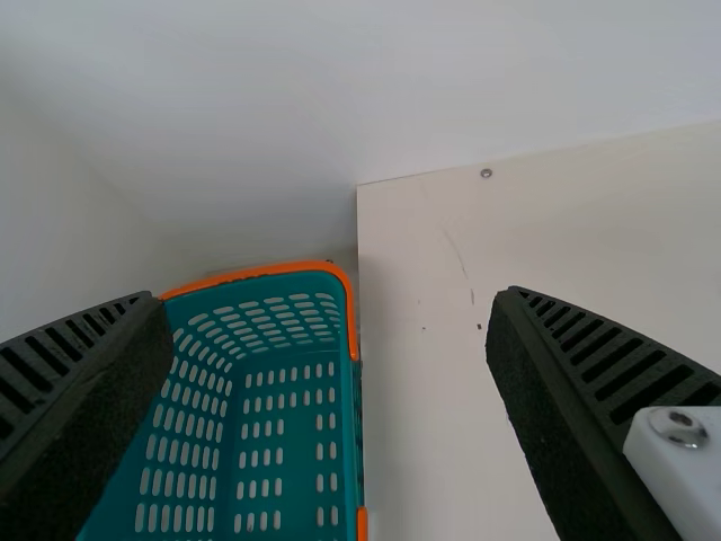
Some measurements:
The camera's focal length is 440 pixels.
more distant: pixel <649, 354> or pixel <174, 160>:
pixel <174, 160>
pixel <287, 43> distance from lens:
42.5 cm
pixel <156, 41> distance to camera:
42.1 cm
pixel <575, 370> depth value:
8.4 cm
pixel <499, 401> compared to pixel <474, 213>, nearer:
pixel <499, 401>
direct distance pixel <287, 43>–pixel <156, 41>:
12.7 cm
